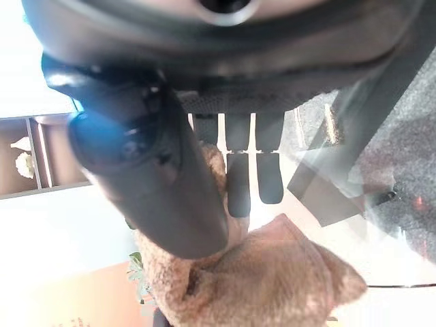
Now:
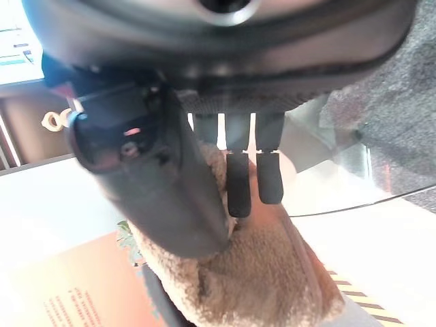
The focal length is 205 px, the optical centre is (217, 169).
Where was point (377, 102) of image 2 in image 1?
[410, 160]
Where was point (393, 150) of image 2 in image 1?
[431, 213]
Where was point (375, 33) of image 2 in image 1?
on the gripper
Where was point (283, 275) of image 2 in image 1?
moved
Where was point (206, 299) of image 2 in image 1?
moved
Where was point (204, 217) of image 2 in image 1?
on the gripper
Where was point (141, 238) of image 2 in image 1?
on the gripper
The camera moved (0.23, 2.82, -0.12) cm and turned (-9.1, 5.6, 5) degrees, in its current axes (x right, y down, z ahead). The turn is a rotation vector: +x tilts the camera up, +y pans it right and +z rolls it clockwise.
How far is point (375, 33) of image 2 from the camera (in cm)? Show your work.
Same point in image 1: it moves with the camera, so can't triangulate
Depth ≈ 4.5 cm
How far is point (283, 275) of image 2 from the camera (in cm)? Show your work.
Same point in image 1: it moved, so can't triangulate
Depth ≈ 10.4 cm
